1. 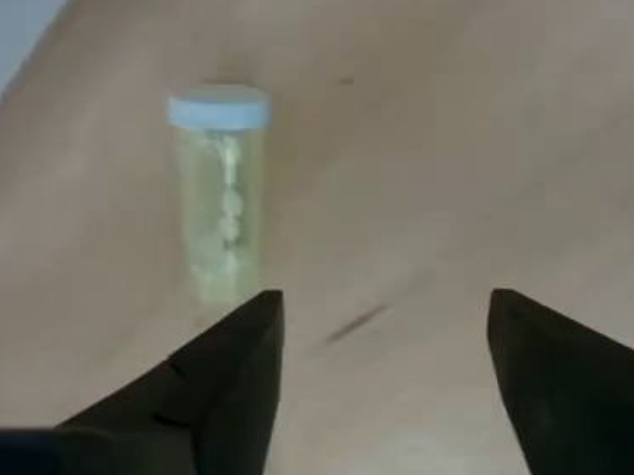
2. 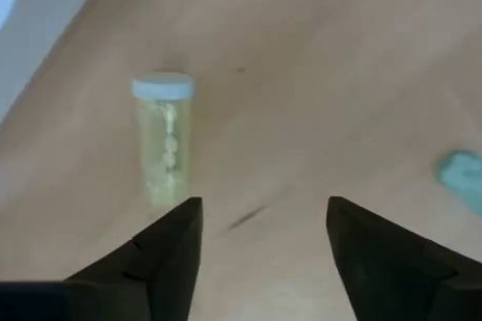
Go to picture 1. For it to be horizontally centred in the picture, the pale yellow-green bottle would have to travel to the right.
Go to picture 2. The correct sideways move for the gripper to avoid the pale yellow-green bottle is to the right.
